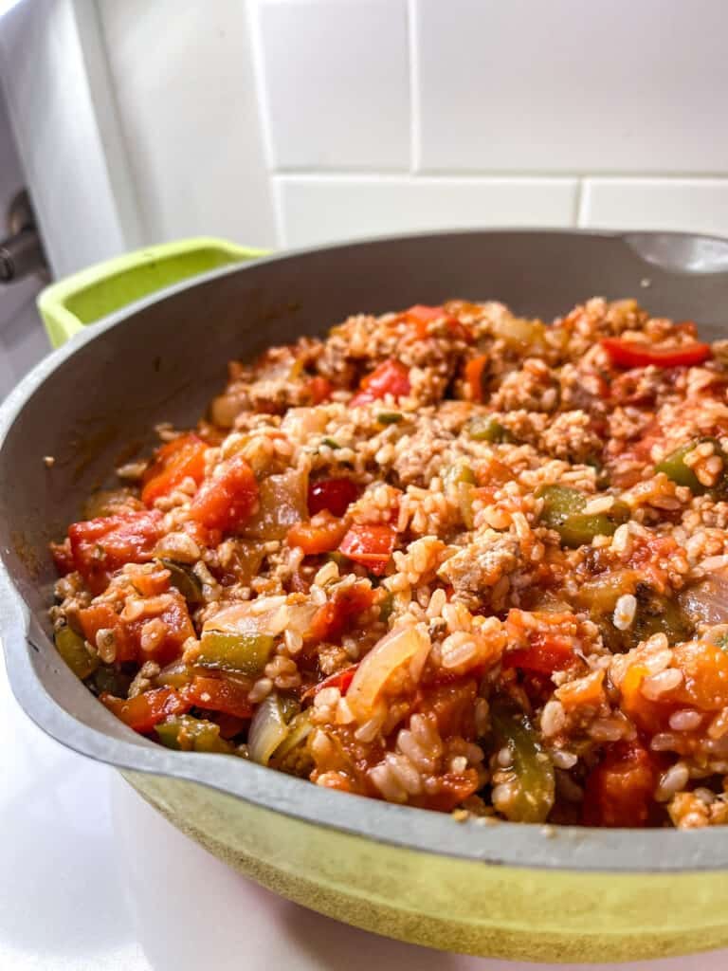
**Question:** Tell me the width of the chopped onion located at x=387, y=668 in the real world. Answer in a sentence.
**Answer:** To fit around the chopped onion located at x=387, y=668, the fingers should spread 1.3 centimeters.

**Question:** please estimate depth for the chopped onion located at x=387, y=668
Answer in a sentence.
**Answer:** The photo places the chopped onion located at x=387, y=668 at a depth of 28.2 centimeters.

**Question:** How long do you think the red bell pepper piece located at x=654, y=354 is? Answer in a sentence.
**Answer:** The actual length of the red bell pepper piece located at x=654, y=354 is close to 3.5 centimeters.

